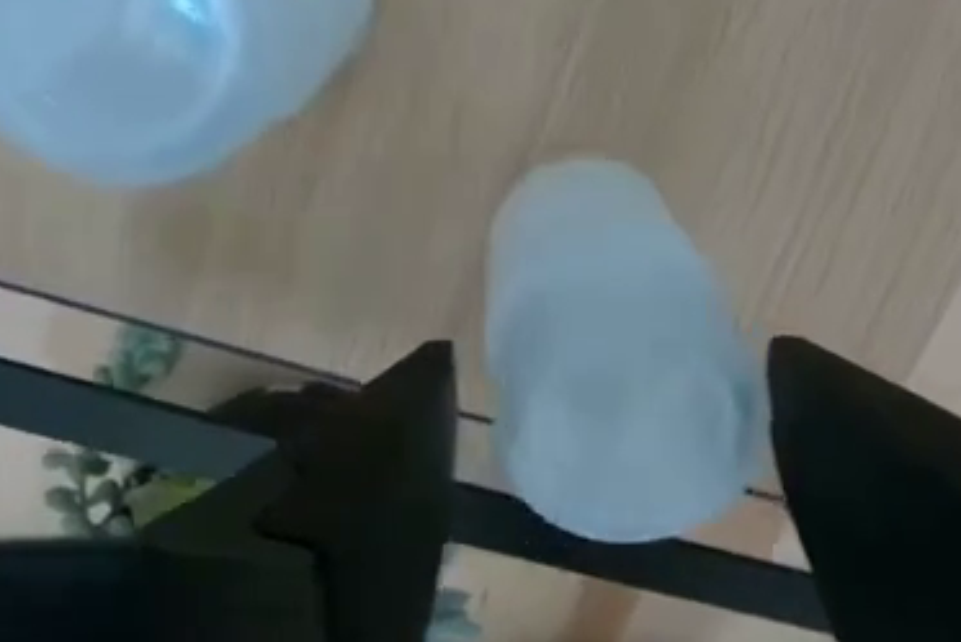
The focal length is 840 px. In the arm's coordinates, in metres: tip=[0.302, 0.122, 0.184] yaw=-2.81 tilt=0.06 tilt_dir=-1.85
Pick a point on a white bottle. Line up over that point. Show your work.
White bottle: pixel (586, 421)
Going straight down, the gripper lands at: (610, 379)
Error right in the image ≈ -0.004 m
Error up in the image ≈ 0.004 m
Image right, in the arm's axes = (cos(yaw), sin(yaw)) = (cos(-2.81), sin(-2.81)) = (-0.946, -0.326)
Image up, in the arm's axes = (-sin(yaw), cos(yaw)) = (0.326, -0.946)
Move = error right × image right + error up × image up = -0.004 × (-0.946, -0.326) + 0.004 × (0.326, -0.946) = (0.005, -0.002) m
Goal = tip + move = (0.302, 0.122) + (0.005, -0.002) = (0.307, 0.120) m
Length of the move = √(0.005² + (-0.002)²) = 0.005 m
Lined up before the move (within 0.02 m)? 0.005 < 0.02, so yes
